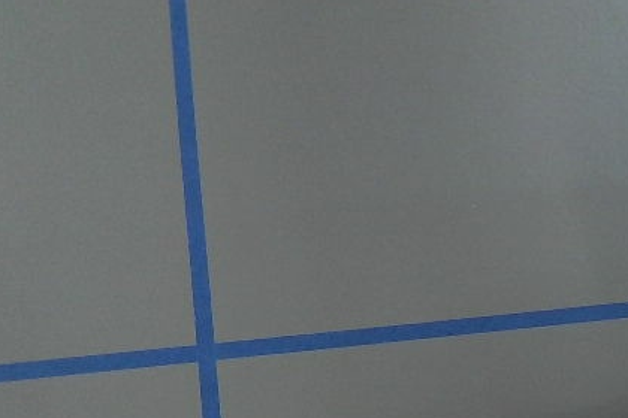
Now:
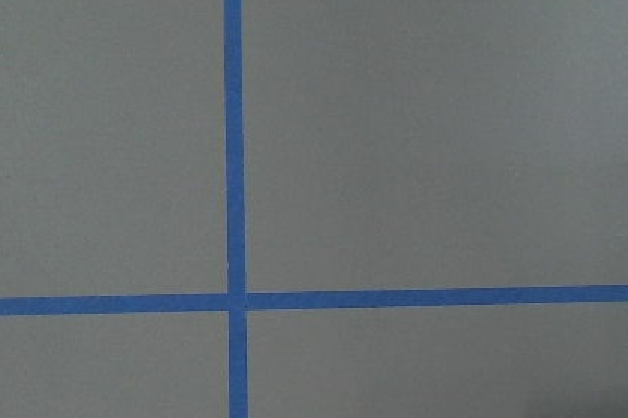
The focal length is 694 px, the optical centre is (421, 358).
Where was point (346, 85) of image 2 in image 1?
[299, 131]
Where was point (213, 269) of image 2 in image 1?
[179, 321]
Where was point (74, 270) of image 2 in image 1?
[43, 334]
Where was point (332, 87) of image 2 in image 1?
[286, 134]
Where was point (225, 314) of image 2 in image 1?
[194, 366]
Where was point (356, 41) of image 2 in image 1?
[307, 86]
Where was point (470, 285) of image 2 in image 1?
[435, 318]
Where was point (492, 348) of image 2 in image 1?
[462, 378]
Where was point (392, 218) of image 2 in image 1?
[354, 258]
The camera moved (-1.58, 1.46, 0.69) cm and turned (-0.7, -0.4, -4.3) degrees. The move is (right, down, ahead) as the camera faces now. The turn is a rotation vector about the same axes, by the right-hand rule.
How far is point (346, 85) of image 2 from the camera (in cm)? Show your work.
Same point in image 1: (299, 131)
Lens distortion: small
Corrected for the turn = (299, 131) rotated by (0.7, 0.4, 4.3) degrees = (321, 113)
Disparity in y = 113 − 85 = 28 px
Pixels from centre = 113 − 358 = -245 px
Depth = (focal length × move down − pixels from centre × move ahead) / disparity = (694 × 1.46 − (-245) × 0.69) / 28 = (1013.24 − (-169.05)) / 28 = 1182.29 / 28 = 42.2 cm
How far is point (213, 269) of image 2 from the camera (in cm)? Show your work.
Same point in image 1: (179, 321)
Lens distortion: small
Corrected for the turn = (179, 321) rotated by (0.7, 0.4, 4.3) degrees = (188, 295)
Disparity in y = 295 − 269 = 26 px
Pixels from centre = 295 − 358 = -63 px
Depth = (focal length × move down − pixels from centre × move ahead) / disparity = (694 × 1.46 − (-63) × 0.69) / 26 = (1013.24 − (-43.47)) / 26 = 1056.71 / 26 = 40.6 cm
